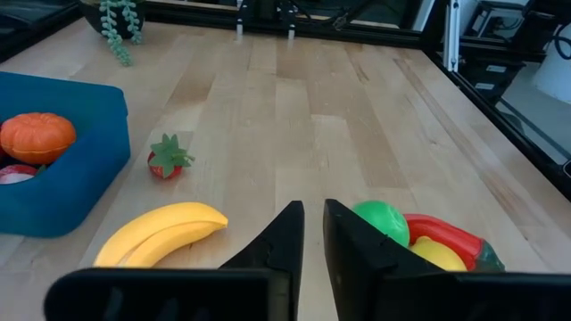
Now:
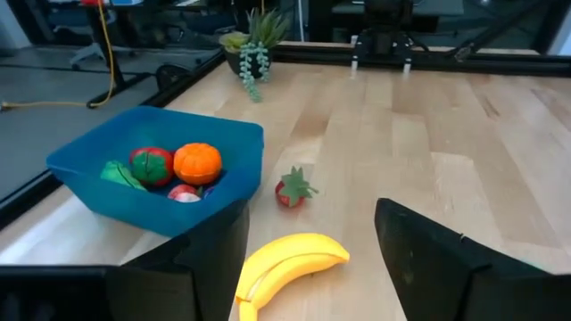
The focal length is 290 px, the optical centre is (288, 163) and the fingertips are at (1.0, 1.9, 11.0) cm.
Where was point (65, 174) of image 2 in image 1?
out of view
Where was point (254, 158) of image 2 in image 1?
[116, 127]
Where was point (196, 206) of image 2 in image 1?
[28, 186]
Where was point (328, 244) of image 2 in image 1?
[207, 212]
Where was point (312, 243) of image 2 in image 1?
[189, 213]
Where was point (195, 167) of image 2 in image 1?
[35, 142]
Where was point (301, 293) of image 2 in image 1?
[180, 264]
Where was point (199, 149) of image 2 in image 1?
[39, 120]
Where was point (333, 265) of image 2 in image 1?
[212, 232]
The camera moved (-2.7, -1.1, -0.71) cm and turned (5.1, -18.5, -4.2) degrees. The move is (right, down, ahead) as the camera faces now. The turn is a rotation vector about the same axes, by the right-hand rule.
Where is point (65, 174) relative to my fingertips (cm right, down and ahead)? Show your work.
Same point in image 1: out of view, so can't triangulate
Depth by eye: about 26.1 cm
Right of the camera: about -20.3 cm
Down from the camera: about 1.0 cm
Offset = (right, down, depth) - fingertips = (-20.3, 1.0, 26.1) - (1.0, 1.9, 11.0) = (-21.3, -0.9, 15.1) cm
Between the fingers? no
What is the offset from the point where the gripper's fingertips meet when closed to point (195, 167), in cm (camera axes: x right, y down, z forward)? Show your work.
Same point in image 1: (35, 142)
Lens distortion: small, but the point shifts too little to triangulate reliably
Depth by eye: about 30.8 cm
Right of the camera = (x - centre x) * depth / focal length = (195 - 288) * 30.8 / 290 = -9.9 cm
Down from the camera = (y - centre y) * depth / focal length = (167 - 163) * 30.8 / 290 = 0.4 cm
Offset = (right, down, depth) - fingertips = (-9.9, 0.4, 30.8) - (1.0, 1.9, 11.0) = (-10.9, -1.5, 19.8) cm
Between the fingers? no
